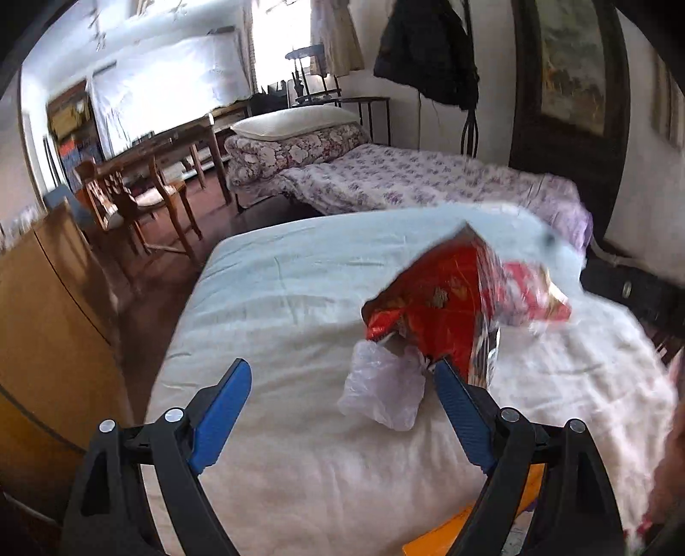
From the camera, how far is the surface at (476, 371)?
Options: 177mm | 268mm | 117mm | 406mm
117mm

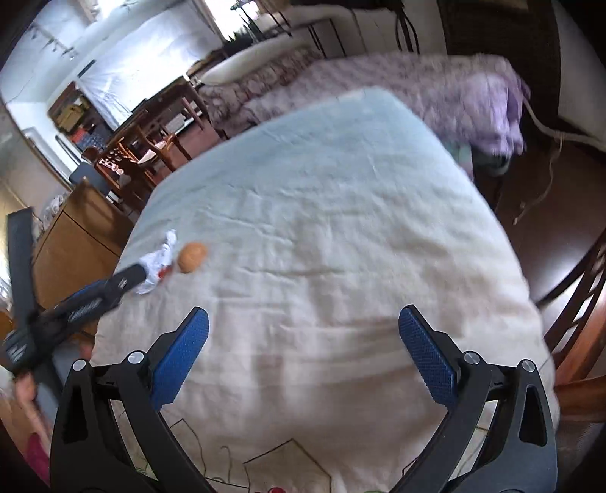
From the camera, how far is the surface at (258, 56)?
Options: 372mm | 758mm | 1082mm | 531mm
1082mm

